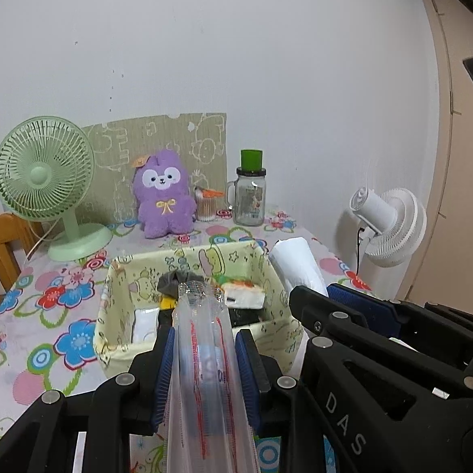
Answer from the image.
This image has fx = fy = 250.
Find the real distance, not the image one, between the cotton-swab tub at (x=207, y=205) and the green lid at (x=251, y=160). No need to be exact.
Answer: 162 millimetres.
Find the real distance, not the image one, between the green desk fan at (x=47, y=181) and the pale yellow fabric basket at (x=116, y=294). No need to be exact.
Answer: 279 millimetres.
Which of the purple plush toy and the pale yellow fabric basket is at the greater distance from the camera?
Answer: The purple plush toy.
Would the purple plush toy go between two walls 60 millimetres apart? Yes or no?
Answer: No.
